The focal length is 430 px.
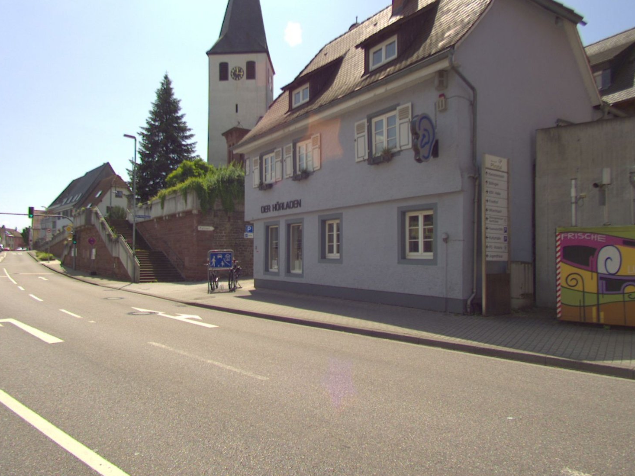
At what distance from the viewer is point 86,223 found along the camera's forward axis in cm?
3478

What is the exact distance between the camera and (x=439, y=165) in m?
10.5

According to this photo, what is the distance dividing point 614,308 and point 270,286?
430 inches

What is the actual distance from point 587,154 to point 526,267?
3104mm

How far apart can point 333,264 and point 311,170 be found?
3184 millimetres

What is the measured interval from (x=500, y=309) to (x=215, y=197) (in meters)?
18.3

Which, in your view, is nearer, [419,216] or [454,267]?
[454,267]

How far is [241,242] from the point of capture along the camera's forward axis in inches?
999

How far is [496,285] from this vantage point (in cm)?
990

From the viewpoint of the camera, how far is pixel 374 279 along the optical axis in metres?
12.2

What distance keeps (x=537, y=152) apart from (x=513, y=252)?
3.01 m

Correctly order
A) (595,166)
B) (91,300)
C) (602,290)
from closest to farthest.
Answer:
1. (602,290)
2. (595,166)
3. (91,300)

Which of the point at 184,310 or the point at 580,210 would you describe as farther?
the point at 184,310

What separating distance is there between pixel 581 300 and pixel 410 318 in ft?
10.6

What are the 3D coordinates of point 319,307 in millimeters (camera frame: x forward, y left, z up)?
(12174, -33, -1893)

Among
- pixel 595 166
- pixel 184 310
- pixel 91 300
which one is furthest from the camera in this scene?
pixel 91 300

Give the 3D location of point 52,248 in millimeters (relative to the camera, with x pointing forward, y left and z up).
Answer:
(68470, 44220, -1632)

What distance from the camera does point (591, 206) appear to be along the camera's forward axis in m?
10.9

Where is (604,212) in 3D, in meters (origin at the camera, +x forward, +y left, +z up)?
(10.82, -6.71, 0.58)

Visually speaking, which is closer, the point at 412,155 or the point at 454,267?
the point at 454,267

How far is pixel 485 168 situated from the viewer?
391 inches

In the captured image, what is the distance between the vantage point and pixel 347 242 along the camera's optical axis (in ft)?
42.9

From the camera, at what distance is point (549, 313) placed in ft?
34.7
